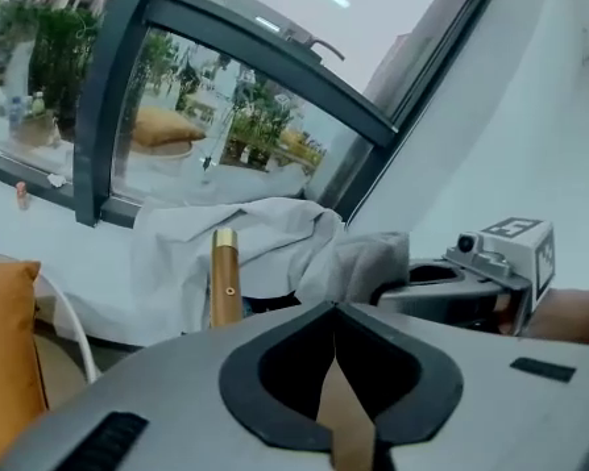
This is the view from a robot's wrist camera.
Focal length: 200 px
**How far off is the spot at (434, 82) from the spot at (493, 246)? (in mm) Number only.**
715

**Which is closer to the camera if you compare the spot at (449, 254) and the spot at (493, 246)?**
spot at (493, 246)

**What's the depth to the spot at (434, 82)? (in mm) Number only.**
466

**I'd like to know the distance between the spot at (202, 191) and the spot at (352, 36). (in mm) Number only.**
752

**Give me the depth of the spot at (202, 191). (in mm) Number only.**
749

